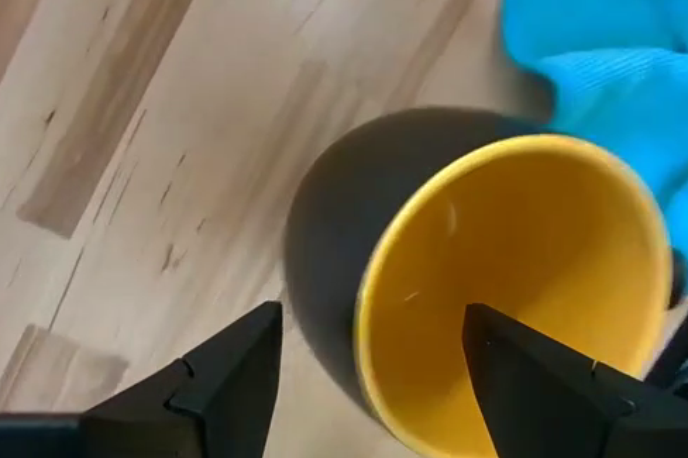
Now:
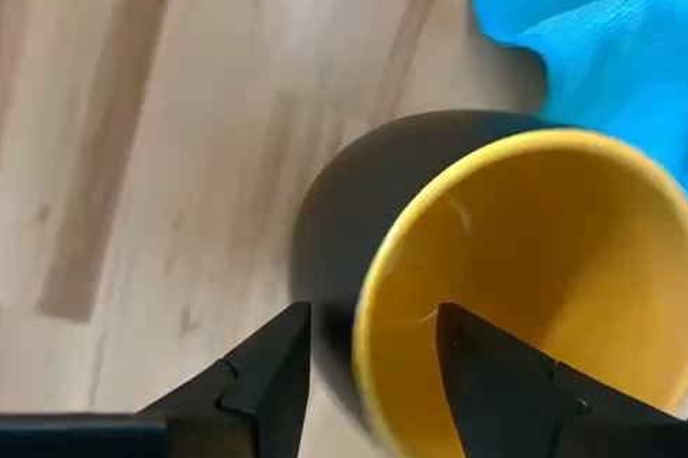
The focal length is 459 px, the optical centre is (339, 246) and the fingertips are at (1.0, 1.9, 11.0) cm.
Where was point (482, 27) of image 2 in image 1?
[507, 46]
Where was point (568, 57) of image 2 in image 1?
[578, 89]
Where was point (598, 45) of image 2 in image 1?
[605, 86]
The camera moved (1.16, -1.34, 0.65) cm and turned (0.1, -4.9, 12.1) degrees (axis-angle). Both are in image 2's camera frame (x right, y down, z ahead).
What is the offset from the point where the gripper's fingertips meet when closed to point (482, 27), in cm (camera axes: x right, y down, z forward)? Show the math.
In image 1: (507, 46)
Lens distortion: small
Without the rotation = (507, 46) rotated by (-0.1, 4.9, -12.1) degrees = (505, 5)
Shift in x = 505 - 482 = 23 px
Pixels from centre = 505 - 339 = 166 px
Depth = (focal length * move right - pixels from centre * move ahead) / shift = (459 * 1.16 - 166 * 0.65) / 23 = (532.44 - 107.9) / 23 = 424.54 / 23 = 18.5 cm
Right of the camera = (x - centre x) * depth / focal length = (482 - 339) * 18.5 / 459 = 5.8 cm
Down from the camera = (y - centre y) * depth / focal length = (27 - 246) * 18.5 / 459 = -8.8 cm
Offset = (right, down, depth) - fingertips = (5.8, -8.8, 18.5) - (1.0, 1.9, 11.0) = (4.8, -10.7, 7.5) cm
Between the fingers? no
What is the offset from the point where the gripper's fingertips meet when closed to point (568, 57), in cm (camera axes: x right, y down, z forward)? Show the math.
In image 1: (578, 89)
Lens distortion: small
Without the rotation = (578, 89) rotated by (-0.1, 4.9, -12.1) degrees = (589, 30)
Shift in y = 30 - 57 = -27 px
Pixels from centre = 30 - 246 = -216 px
Depth = (focal length * move down - pixels from centre * move ahead) / shift = (459 * (-1.34) - (-216) * 0.65) / (-27) = (-615.06 - (-140.4)) / (-27) = -474.66 / (-27) = 17.6 cm
Right of the camera = (x - centre x) * depth / focal length = (568 - 339) * 17.6 / 459 = 8.8 cm
Down from the camera = (y - centre y) * depth / focal length = (57 - 246) * 17.6 / 459 = -7.2 cm
Offset = (right, down, depth) - fingertips = (8.8, -7.2, 17.6) - (1.0, 1.9, 11.0) = (7.8, -9.1, 6.6) cm
Between the fingers? no
